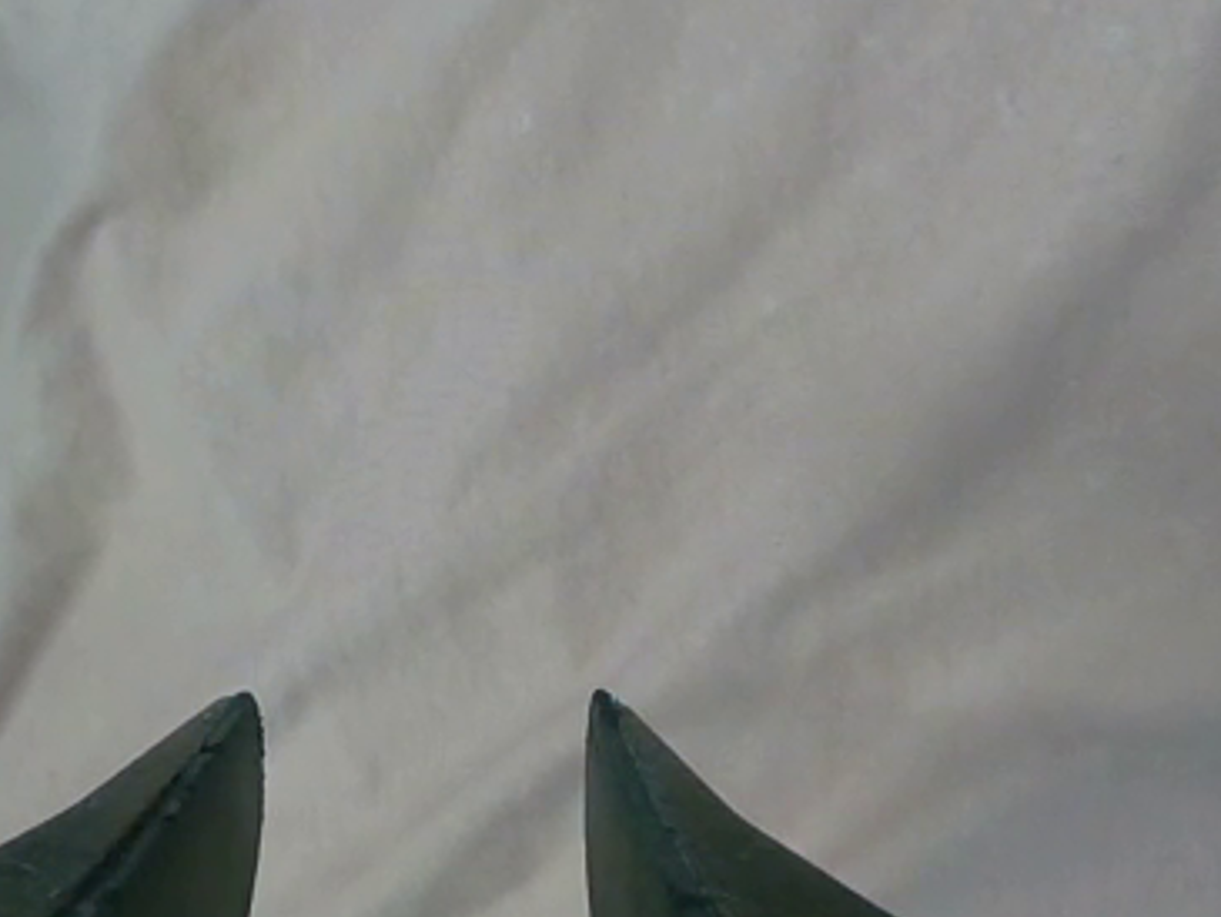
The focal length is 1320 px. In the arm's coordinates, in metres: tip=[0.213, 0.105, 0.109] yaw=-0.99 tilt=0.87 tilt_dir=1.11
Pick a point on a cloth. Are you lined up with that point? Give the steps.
Cloth: at (540, 272)
Spot straight below the gripper: (727, 594)
Error right in the image ≈ -0.037 m
Error up in the image ≈ 0.057 m
Image right, in the arm's axes = (cos(yaw), sin(yaw)) = (cos(-0.99), sin(-0.99)) = (0.549, -0.836)
Image up, in the arm's axes = (-sin(yaw), cos(yaw)) = (0.836, 0.549)
Move = error right × image right + error up × image up = -0.037 × (0.549, -0.836) + 0.057 × (0.836, 0.549) = (0.027, 0.062) m
New position = tip + move = (0.213, 0.105) + (0.027, 0.062) = (0.240, 0.167) m
Length of the move = √(0.027² + 0.062²) = 0.068 m
Lined up (within 0.02 m)? 0.068 ≥ 0.02, so no
